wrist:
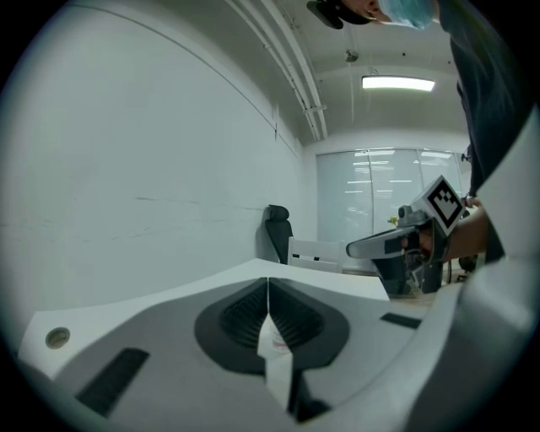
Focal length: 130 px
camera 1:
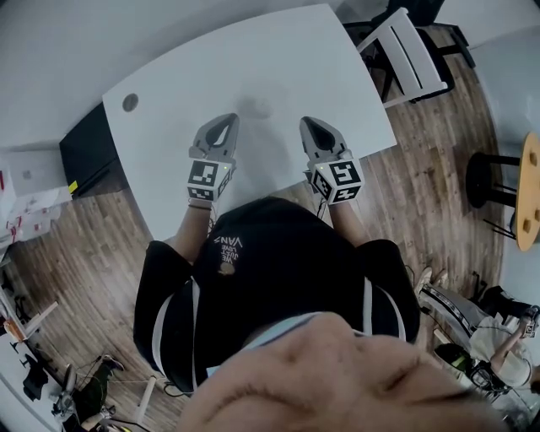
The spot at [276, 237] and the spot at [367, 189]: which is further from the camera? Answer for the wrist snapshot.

spot at [367, 189]

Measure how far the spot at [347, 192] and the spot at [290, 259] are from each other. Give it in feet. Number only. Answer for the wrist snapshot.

7.3

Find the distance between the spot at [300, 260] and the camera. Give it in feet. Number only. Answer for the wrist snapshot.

2.7

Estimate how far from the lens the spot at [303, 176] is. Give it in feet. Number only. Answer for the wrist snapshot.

8.7

